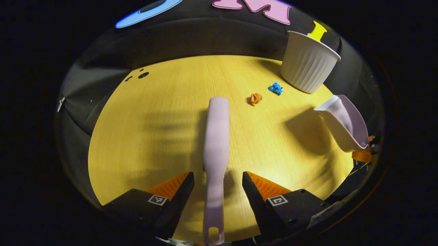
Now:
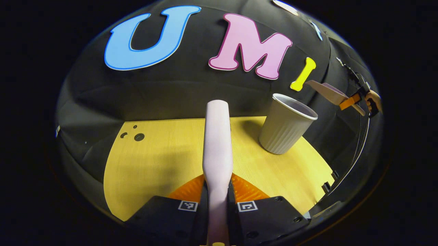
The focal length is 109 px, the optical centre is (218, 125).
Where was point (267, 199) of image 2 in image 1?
on the gripper
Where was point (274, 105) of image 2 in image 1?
[291, 38]
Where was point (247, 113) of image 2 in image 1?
[263, 54]
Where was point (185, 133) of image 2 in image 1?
[193, 66]
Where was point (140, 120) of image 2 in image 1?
[146, 65]
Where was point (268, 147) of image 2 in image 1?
[289, 81]
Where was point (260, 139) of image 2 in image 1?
[280, 73]
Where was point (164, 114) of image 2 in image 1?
[171, 53]
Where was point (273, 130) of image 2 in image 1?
[292, 61]
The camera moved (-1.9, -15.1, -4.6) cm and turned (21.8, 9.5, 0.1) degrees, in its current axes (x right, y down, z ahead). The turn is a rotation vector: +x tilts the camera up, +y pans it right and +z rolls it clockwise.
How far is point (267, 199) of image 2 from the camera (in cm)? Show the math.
Match in image 1: it moves with the camera, so can't triangulate
Depth: about 6.9 cm
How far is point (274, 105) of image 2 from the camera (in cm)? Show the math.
Match in image 1: (291, 38)
Lens distortion: too large to triangulate
Depth: about 36.9 cm
